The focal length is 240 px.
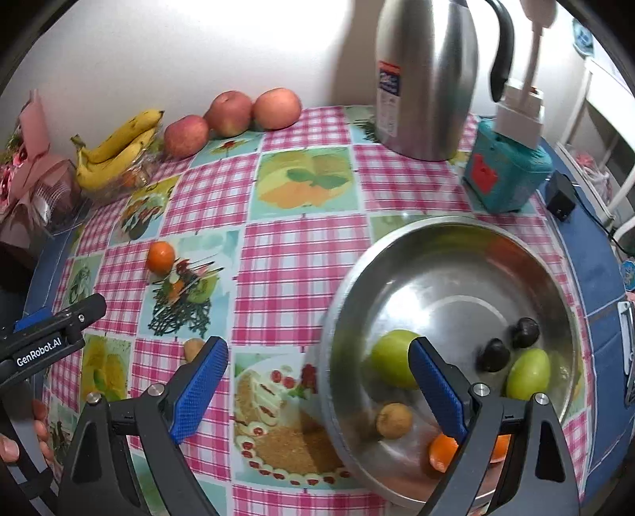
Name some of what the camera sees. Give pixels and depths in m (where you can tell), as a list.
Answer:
- steel jug (427,75)
- steel bowl (456,261): 0.195 m
- teal box (506,174): 0.170 m
- small brown fruit (193,349)

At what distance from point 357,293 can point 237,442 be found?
0.15m

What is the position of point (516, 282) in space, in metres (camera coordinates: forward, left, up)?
(0.173, -0.190, -0.009)

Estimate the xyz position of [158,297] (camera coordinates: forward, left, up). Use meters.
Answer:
(0.222, 0.170, -0.027)

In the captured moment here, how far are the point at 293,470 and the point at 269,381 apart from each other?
78 mm

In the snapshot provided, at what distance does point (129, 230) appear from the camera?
0.27 m

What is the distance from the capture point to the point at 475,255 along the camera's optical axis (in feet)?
0.62

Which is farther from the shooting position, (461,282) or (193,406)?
(461,282)

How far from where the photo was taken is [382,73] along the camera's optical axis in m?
0.20

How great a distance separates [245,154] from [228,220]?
11.8cm

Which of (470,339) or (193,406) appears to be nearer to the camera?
(193,406)

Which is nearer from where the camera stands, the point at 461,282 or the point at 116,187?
the point at 461,282

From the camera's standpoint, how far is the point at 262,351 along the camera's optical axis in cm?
18.8

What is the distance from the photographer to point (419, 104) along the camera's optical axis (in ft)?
0.67

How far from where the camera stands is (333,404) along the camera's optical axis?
13.7cm

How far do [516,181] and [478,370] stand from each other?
184 millimetres

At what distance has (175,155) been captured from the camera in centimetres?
31.9

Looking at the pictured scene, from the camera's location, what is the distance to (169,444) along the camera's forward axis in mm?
45
